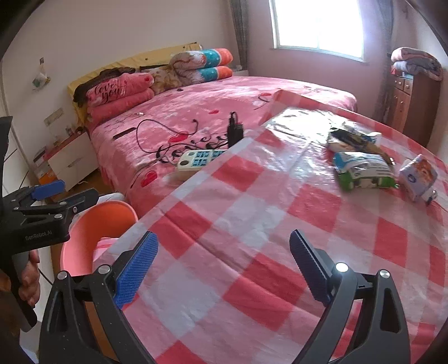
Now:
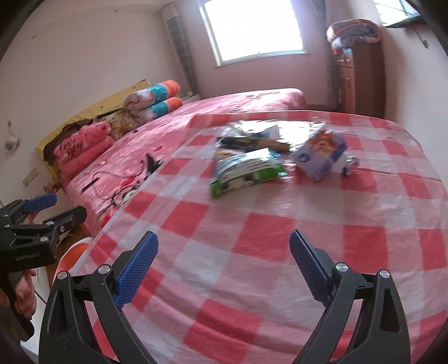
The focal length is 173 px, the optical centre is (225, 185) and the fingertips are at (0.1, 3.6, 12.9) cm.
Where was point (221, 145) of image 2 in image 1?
[332, 134]
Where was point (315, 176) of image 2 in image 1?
[416, 197]
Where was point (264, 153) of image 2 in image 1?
[381, 160]
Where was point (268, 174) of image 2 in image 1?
[387, 183]
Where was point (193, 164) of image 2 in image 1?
[300, 143]
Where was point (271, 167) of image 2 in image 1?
[390, 176]
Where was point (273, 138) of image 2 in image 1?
[377, 146]
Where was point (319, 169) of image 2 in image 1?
[420, 193]
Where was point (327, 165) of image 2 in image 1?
[424, 191]
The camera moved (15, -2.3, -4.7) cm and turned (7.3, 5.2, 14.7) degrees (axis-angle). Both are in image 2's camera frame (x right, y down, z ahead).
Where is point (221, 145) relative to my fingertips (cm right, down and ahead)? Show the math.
Match in image 1: (332, 134)
Lens distortion: too large to triangulate
Estimated depth ≈ 33.3 cm
Right of the camera ≈ -0.9 cm
Down from the camera ≈ -7.9 cm
From the fingertips = (right, down, depth) - fingertips = (-0.9, -7.9, 33.3) - (0.1, 3.6, 12.9) = (-1.0, -11.5, 20.4) cm
If I closed now, would that point be between the fingertips? no
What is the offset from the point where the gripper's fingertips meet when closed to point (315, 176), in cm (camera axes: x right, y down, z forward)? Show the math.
Match in image 1: (416, 197)
Lens distortion: too large to triangulate
Estimated depth ≈ 20.4 cm
Right of the camera ≈ 11.8 cm
Down from the camera ≈ -1.2 cm
From the fingertips = (right, down, depth) - fingertips = (11.8, -1.2, 20.4) - (0.1, 3.6, 12.9) = (11.7, -4.8, 7.5) cm
If I closed now, would that point be between the fingertips? no
